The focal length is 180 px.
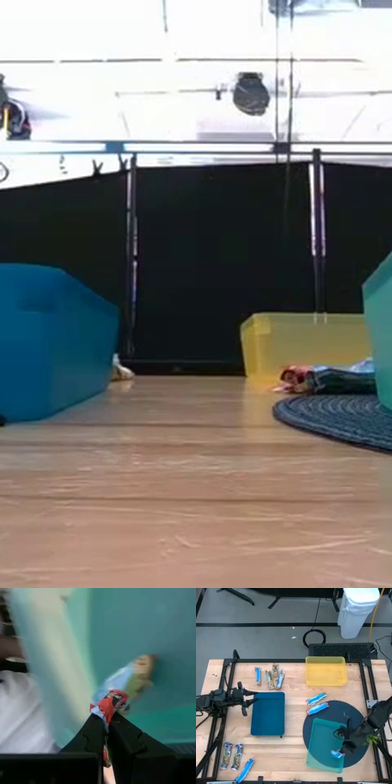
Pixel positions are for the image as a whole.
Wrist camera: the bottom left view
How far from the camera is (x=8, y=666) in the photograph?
60.8 centimetres

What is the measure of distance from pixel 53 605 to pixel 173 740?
8.65 inches

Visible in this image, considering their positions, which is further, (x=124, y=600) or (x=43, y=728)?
(x=43, y=728)

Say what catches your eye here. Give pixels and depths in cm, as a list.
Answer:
- teal tray wall (195,653): 13.9 cm

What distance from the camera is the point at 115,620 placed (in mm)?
180

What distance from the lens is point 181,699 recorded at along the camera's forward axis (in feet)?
0.50

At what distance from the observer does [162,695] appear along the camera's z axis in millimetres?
163

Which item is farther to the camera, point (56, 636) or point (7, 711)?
point (7, 711)

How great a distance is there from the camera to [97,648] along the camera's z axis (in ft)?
0.67

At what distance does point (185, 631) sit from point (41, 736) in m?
0.53

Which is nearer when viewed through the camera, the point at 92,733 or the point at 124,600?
the point at 92,733

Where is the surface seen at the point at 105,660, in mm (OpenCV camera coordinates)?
(8, -29, 198)

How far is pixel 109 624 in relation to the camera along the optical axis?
18.6cm

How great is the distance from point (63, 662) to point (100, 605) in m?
0.10

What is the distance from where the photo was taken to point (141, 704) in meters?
0.18

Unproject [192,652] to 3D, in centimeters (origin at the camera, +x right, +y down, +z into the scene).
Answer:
(7.3, -2.6, 14.1)

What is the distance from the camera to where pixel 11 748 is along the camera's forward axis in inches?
18.72
